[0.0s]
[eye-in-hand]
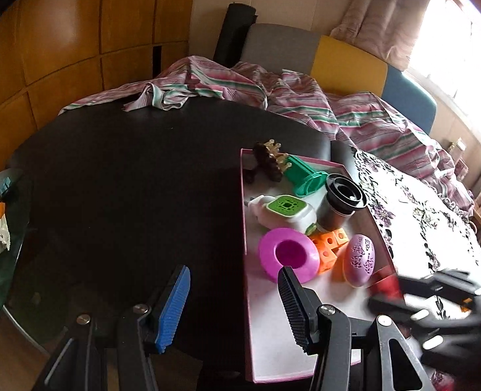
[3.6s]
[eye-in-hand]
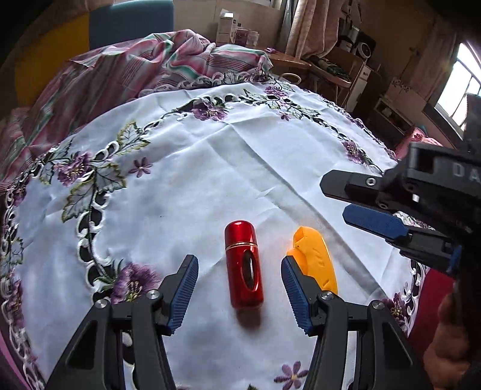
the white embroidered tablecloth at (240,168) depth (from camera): 0.216m.
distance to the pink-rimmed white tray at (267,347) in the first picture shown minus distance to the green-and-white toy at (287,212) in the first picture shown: -0.058m.
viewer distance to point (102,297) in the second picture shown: 0.114m.
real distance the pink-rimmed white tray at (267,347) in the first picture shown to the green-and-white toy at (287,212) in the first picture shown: 0.133m.
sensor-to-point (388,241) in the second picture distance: 0.105m.
